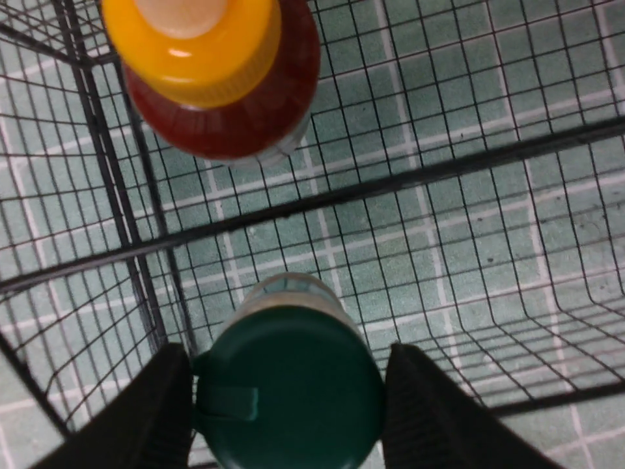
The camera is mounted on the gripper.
true distance the point at 542,92 to the point at 613,162 - 4.6 cm
measured depth of the point at 441,139 - 28.1 cm
the point at 66,88 distance from lens - 28.2 cm
